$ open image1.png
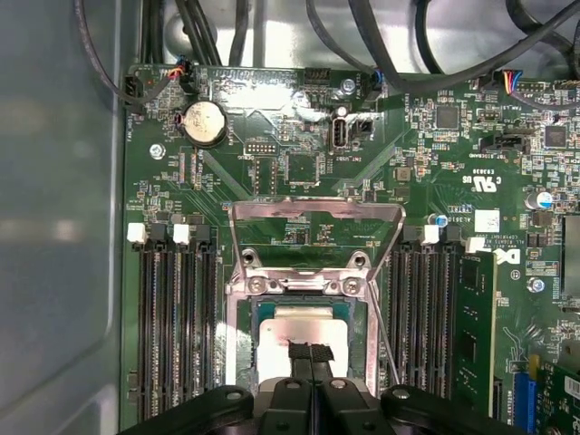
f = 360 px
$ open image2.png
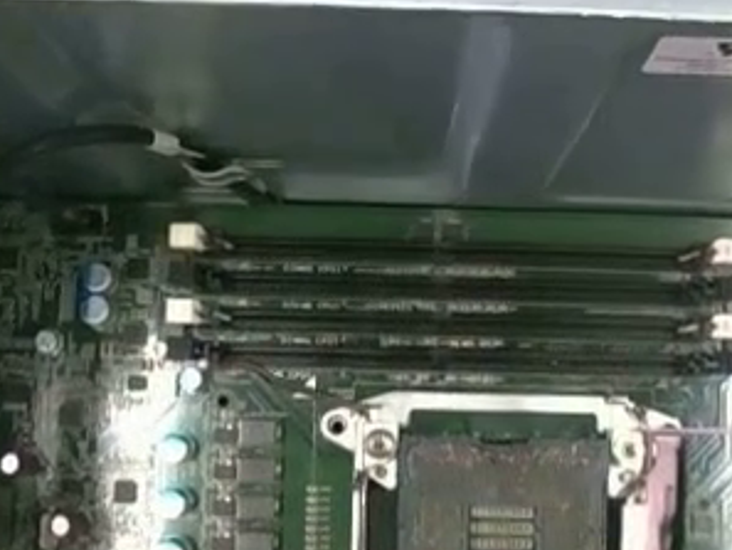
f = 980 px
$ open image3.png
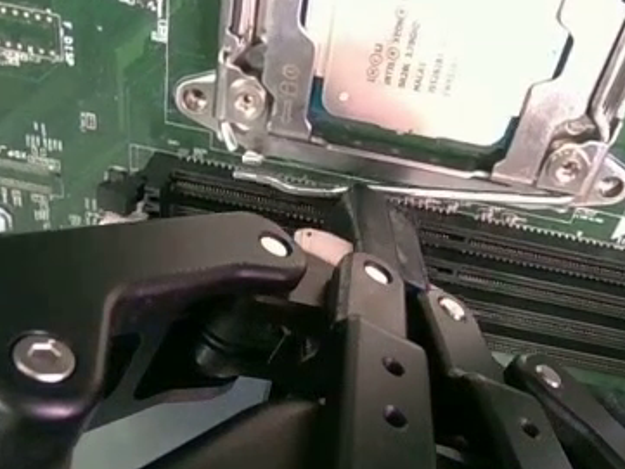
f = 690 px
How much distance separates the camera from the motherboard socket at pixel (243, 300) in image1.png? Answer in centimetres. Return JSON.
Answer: {"value_cm": 17.9}
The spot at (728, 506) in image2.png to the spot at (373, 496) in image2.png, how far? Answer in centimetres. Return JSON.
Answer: {"value_cm": 10.2}
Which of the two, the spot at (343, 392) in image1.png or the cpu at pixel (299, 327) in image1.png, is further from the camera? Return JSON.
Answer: {"value": "cpu at pixel (299, 327) in image1.png"}
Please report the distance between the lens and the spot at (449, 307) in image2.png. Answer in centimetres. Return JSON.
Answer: {"value_cm": 28.0}
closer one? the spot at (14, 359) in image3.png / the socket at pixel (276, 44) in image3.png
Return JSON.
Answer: {"value": "spot at (14, 359) in image3.png"}
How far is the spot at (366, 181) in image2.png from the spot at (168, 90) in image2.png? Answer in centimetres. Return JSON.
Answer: {"value_cm": 7.5}
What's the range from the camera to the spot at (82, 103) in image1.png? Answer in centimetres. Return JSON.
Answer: {"value_cm": 14.4}
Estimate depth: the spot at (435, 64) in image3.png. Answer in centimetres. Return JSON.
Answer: {"value_cm": 13.5}
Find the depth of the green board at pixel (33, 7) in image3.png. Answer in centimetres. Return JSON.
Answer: {"value_cm": 14.9}
